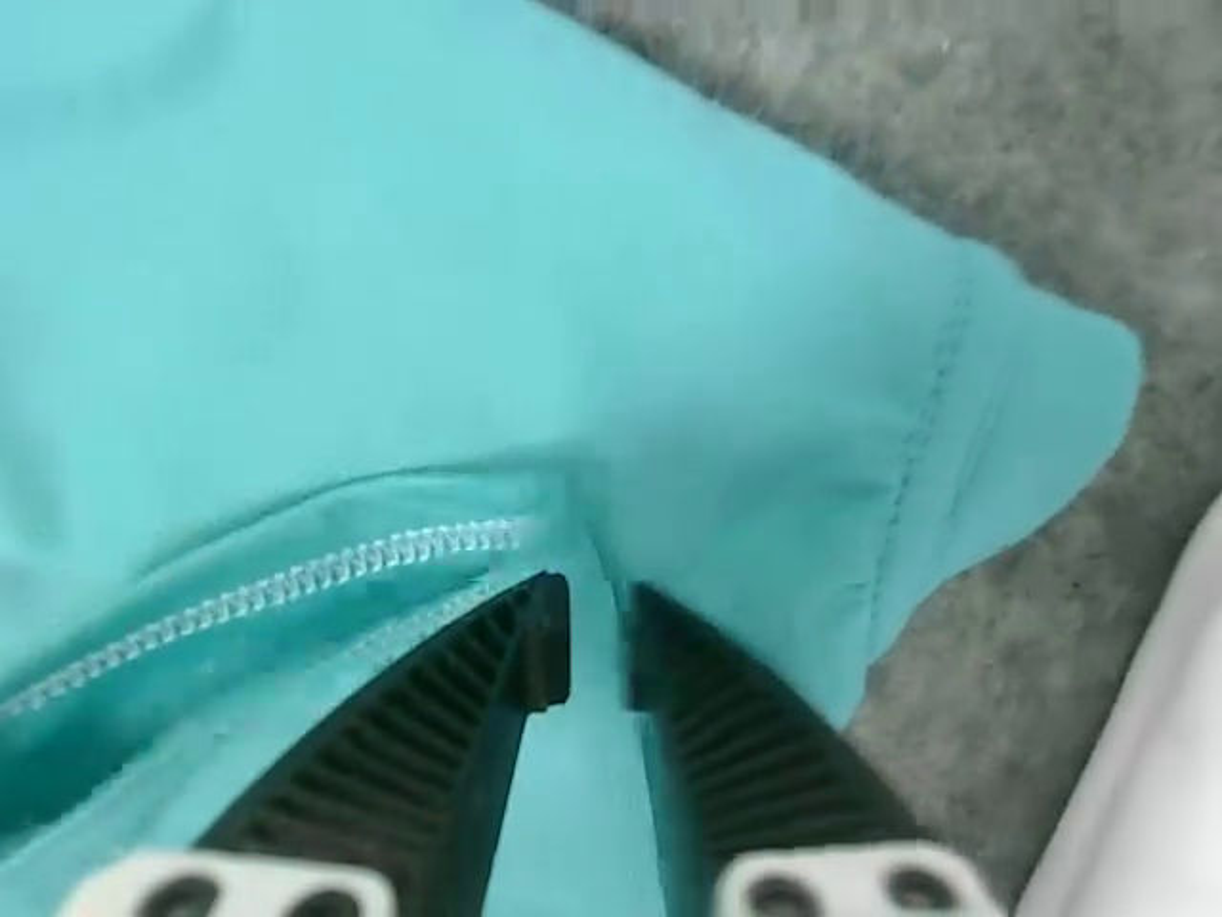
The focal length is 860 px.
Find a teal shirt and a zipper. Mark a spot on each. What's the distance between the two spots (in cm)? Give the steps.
Teal shirt: at (367, 272), depth ≈ 12.8 cm
Zipper: at (485, 535), depth ≈ 13.5 cm
Offset across the image ≈ 4.3 cm
Depth offset = 13.5 - 12.8 = 0.7 cm
Total distance = √(offset across the image² + depth offset²) = √(4.3² + 0.7²) = 4.4 cm
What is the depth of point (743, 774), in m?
0.090
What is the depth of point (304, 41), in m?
0.122
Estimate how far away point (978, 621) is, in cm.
16.1
